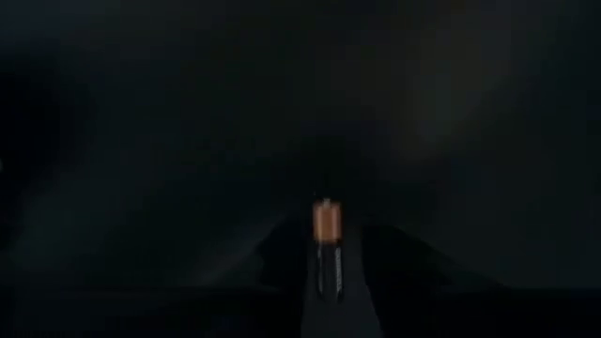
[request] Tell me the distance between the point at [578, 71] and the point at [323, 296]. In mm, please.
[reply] The distance is about 176 mm.
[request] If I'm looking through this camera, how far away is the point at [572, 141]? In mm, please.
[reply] The depth is 155 mm.
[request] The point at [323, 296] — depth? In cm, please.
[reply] Maybe 16.9 cm.
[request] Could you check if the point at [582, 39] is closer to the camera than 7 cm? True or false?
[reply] false
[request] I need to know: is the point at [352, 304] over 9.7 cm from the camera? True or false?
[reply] true
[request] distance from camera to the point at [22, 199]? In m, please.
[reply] Around 0.177 m.
